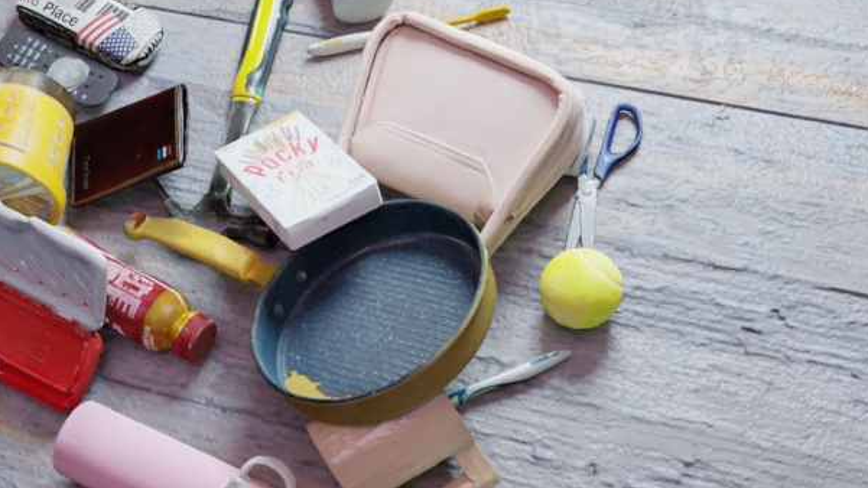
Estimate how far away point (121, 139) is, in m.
1.19
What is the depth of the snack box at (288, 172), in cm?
109.8
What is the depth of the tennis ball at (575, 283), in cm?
106.2
